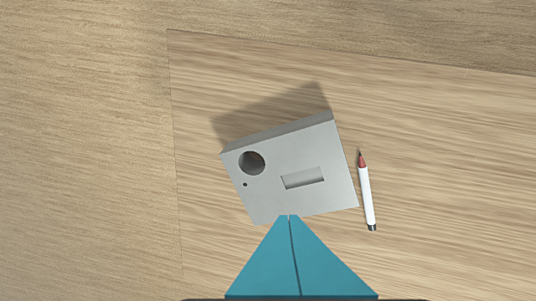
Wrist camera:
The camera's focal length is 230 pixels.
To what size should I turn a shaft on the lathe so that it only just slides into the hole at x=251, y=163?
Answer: approximately 0.040 meters
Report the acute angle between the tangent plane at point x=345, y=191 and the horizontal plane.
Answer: approximately 0°
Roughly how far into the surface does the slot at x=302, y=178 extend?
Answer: approximately 0.005 meters
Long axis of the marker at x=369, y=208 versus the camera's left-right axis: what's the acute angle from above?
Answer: approximately 73°
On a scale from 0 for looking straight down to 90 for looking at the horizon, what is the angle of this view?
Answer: approximately 27°
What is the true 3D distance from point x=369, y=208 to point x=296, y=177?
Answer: approximately 0.136 meters
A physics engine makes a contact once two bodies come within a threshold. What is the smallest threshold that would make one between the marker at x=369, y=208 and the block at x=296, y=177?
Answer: approximately 0.009 meters
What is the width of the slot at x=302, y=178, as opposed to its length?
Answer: approximately 0.024 meters
